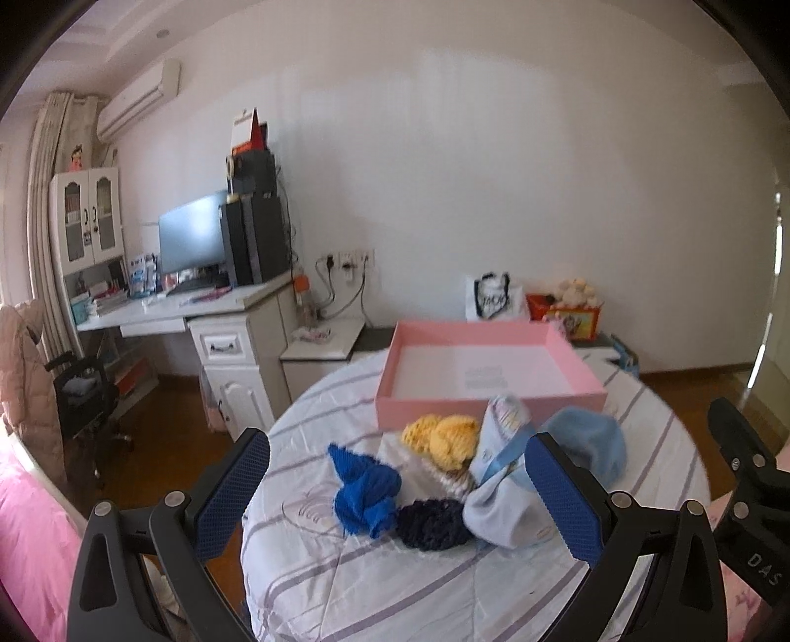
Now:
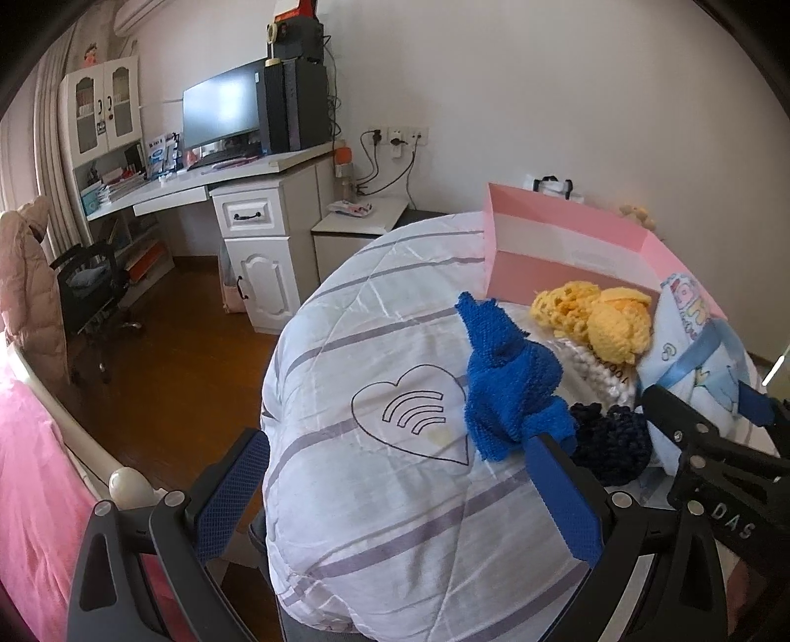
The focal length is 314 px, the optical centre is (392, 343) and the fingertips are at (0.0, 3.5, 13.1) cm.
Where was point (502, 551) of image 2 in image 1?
[359, 583]
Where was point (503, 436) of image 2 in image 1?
[356, 521]
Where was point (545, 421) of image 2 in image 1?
[373, 512]
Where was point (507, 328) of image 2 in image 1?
[350, 462]
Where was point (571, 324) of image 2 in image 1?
[421, 447]
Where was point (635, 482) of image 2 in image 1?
[460, 547]
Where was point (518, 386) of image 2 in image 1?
[357, 493]
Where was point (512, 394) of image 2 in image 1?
[354, 498]
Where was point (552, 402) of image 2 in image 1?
[379, 501]
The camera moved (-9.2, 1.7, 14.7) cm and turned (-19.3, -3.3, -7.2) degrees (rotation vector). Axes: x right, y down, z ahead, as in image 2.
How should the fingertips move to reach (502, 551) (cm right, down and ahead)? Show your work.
Same point in image 1: (359, 583)
Lens distortion: too large to triangulate
Depth by eye: about 12.7 cm
Right of the camera: about 5.7 cm
Down from the camera: about 10.6 cm
From the fingertips = (right, down, depth) - fingertips = (5.7, 10.6, 12.7) - (0.0, 3.5, 13.1) = (5.7, 7.1, -0.4) cm
Between the fingers? no
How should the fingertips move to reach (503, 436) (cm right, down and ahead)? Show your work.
Same point in image 1: (356, 521)
Lens distortion: too large to triangulate
Depth by eye: about 15.6 cm
Right of the camera: about 6.0 cm
Down from the camera: about 5.0 cm
From the fingertips = (right, down, depth) - fingertips = (6.0, 5.0, 15.6) - (0.0, 3.5, 13.1) = (6.0, 1.5, 2.5) cm
Between the fingers? no
